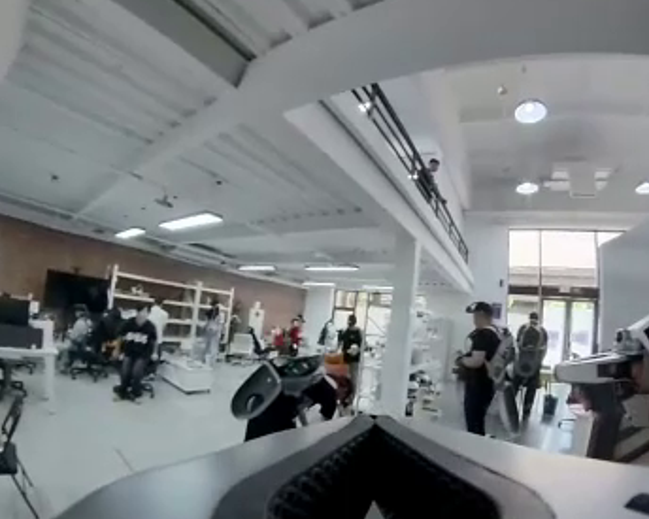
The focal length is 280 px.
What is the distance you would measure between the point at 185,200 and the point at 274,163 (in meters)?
1.807

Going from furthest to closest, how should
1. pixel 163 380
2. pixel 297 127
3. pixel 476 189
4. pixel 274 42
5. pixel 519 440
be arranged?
pixel 476 189, pixel 163 380, pixel 519 440, pixel 297 127, pixel 274 42

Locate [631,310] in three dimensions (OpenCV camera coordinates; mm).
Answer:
(2036, 320, 1246)

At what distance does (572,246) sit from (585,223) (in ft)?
2.372

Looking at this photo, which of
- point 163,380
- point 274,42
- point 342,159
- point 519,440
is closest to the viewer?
point 274,42

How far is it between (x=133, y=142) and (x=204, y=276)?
4.193 metres

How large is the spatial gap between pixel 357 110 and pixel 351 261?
11.322ft

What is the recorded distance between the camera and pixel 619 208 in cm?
473.5

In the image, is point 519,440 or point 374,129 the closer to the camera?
point 374,129

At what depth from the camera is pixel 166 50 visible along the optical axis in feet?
3.583

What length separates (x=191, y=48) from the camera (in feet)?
3.682

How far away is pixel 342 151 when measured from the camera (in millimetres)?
1958

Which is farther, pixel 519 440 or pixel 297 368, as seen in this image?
pixel 519 440

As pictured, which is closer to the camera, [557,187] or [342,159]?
[342,159]

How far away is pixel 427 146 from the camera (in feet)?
17.096

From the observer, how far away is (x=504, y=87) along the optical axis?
4.074 m

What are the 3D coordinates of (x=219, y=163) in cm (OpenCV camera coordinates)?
(-100.9, -91.8, 265.1)

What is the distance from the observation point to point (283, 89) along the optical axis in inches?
50.96

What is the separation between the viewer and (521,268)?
6.583m

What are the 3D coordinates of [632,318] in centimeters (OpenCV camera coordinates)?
(203.9, 37.0, 122.6)

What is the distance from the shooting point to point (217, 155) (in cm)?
250.9

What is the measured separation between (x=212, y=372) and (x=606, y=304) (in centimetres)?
563.2

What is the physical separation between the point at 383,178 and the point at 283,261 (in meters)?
3.371
